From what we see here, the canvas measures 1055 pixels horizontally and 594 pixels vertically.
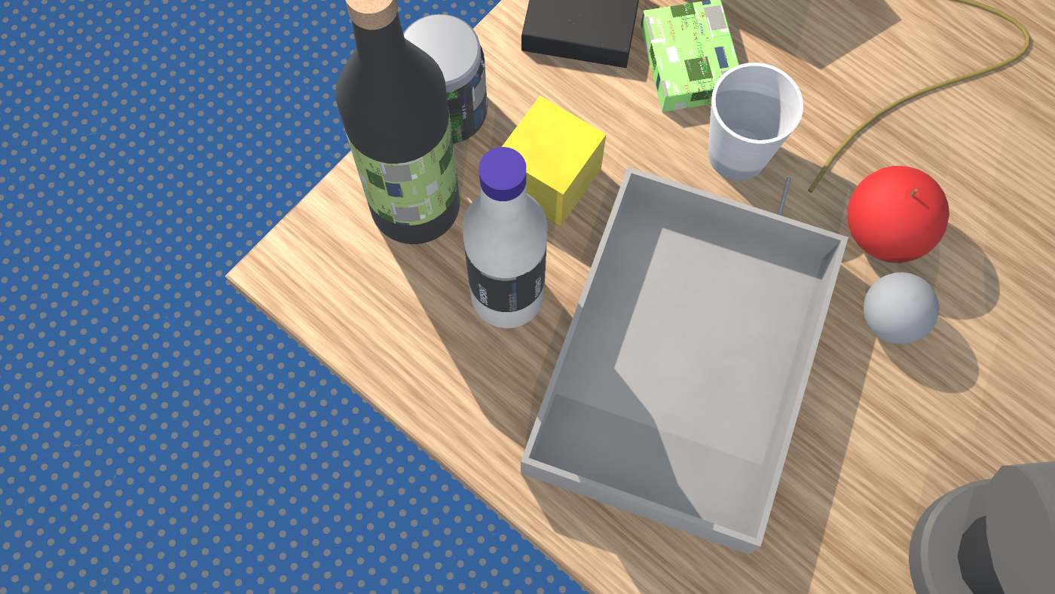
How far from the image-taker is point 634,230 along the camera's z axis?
0.946 meters

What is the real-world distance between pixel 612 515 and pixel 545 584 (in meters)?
0.832

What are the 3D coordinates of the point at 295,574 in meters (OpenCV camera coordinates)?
(-0.341, 0.406, 1.665)

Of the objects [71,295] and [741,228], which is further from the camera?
[71,295]

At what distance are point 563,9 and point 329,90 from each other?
40.16 inches

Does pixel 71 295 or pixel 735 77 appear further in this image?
pixel 71 295

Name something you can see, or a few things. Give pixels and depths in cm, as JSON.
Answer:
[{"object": "bottle", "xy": [398, 127], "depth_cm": 76.2}, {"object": "ball", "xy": [901, 308], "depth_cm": 87.0}]

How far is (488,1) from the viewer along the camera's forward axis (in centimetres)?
199.6

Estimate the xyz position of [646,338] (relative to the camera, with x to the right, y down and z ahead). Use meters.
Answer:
(0.095, 0.033, 0.914)

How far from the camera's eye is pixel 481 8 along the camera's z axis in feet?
6.533

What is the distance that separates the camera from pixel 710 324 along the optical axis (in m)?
0.918

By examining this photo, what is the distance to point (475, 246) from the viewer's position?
0.787 metres

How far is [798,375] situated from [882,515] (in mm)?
124

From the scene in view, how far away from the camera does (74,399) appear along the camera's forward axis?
175.2 centimetres

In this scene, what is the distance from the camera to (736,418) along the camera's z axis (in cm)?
89.2

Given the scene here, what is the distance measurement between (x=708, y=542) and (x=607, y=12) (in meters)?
0.457

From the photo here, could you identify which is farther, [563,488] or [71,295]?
[71,295]

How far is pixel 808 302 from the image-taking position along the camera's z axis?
925mm
